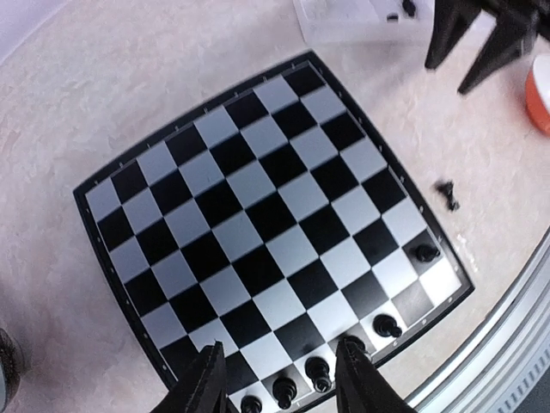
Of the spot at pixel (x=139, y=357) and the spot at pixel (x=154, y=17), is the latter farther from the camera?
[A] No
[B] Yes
B
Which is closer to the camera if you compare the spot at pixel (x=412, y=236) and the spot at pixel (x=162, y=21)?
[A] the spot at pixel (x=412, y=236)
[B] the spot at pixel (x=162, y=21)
A
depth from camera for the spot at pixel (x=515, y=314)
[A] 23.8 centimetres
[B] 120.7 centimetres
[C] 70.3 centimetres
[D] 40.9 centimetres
A
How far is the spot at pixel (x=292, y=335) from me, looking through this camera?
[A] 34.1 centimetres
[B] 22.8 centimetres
B
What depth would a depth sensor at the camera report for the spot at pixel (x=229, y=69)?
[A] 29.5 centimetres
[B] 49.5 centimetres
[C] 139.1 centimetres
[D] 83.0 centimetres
A
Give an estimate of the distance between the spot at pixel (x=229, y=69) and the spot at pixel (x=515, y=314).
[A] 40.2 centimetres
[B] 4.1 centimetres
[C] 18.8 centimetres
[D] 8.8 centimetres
A
